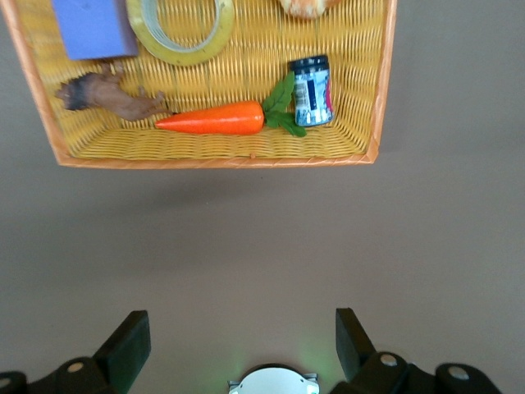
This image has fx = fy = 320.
To make the tape at (x=143, y=16) bump the small can at (x=314, y=111) by a sideways shove, should the shove go leftward or rightward, as the camera sees it? Rightward.
Someone told to hand over the left one of the orange carrot at (x=241, y=118) and the tape at (x=143, y=16), as seen in this photo, gives the orange carrot at (x=241, y=118). Was that wrong? Yes.
To lose sight of the yellow tray at (x=354, y=33) as quickly as possible by panning, which way should the camera go, left or right? Left.
Suppose two grippers wait at opposite side edges of the image. Which one, left or right, has the longer reach to the yellow tray at (x=354, y=33)? Left.
